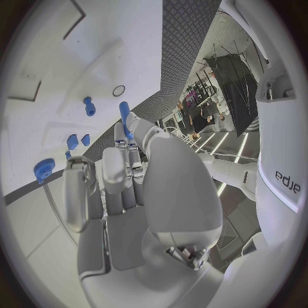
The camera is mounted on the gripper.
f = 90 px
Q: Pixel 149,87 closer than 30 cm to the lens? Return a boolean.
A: true
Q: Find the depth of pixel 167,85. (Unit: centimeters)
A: That's 21.0 cm.
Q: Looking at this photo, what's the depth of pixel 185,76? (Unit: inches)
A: Maybe 8.1 in.
